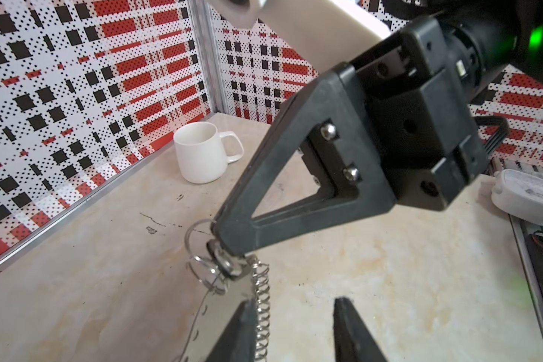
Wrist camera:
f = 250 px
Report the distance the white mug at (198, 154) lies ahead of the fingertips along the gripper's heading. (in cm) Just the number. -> 36.6
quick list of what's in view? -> White mug, black robot gripper, spiral-bound item, tabletop, red-black-white patterned panels, white plastic object at right edge
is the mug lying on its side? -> No, the mug is standing upright.
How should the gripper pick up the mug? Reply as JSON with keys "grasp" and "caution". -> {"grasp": "close on the handle or pinch the rim from above", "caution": "keep it upright and use gentle force"}
